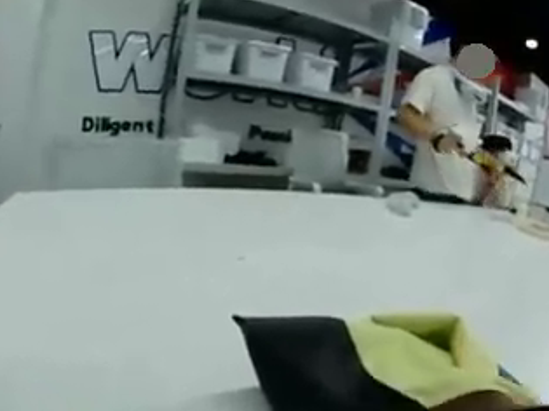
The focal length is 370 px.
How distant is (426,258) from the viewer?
0.675 m

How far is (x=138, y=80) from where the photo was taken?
243.7 centimetres

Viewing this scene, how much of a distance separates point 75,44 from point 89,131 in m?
0.655

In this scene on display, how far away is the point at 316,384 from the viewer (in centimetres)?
21.9

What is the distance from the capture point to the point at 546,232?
4.093ft

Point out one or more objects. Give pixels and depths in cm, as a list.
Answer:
- big white desk (169, 302): 38.8 cm

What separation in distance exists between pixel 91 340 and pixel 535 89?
5516 millimetres

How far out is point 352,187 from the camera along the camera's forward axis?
103.88 inches

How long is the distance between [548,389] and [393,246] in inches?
18.40

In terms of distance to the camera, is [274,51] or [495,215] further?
[274,51]

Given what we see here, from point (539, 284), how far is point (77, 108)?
2.678 m

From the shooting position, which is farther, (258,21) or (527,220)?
(258,21)

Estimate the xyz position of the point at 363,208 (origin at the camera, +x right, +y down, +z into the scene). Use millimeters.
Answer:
(273, 5, 1123)

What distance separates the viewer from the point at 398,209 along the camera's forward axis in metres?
1.144

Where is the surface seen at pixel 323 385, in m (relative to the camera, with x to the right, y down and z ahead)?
(0.031, 0.117, 0.219)

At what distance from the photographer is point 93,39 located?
220.3 centimetres

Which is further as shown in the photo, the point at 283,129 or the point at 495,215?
the point at 283,129

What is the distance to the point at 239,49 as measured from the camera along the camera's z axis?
2258 millimetres
